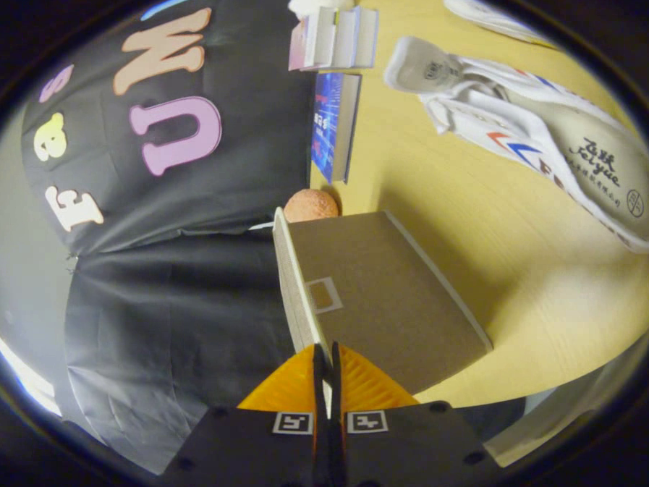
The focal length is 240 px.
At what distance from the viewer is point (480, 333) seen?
17.6 centimetres

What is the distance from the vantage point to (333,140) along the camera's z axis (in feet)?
1.38

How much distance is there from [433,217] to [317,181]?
0.53 meters

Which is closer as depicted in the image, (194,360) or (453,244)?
(453,244)

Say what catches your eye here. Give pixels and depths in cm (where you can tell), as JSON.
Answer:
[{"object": "light wooden table", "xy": [438, 195], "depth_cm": 23.9}, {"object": "blue-covered book", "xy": [335, 127], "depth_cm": 39.9}, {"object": "white shoe", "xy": [533, 138]}, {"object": "storage box", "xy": [381, 289], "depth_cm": 21.3}, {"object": "small orange ball", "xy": [310, 205], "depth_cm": 54.7}]

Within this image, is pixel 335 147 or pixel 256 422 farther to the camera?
pixel 335 147

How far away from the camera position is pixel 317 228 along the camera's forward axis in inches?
11.12

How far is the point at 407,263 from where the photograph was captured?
0.25 m

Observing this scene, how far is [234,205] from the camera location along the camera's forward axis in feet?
2.97

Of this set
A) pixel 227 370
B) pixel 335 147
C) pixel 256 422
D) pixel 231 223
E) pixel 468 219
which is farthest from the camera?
pixel 231 223

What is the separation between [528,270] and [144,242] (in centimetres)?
124.2

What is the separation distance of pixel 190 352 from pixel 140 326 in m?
0.24

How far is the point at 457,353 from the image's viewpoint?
16.0cm

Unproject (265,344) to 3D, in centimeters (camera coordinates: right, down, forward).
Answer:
(-18.3, 35.1, 64.7)

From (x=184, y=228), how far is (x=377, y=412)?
1060mm

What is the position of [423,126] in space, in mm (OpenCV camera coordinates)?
(116, -160, 233)

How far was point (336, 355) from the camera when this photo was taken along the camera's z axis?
0.12 metres

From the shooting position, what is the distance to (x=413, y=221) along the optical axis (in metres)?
0.29
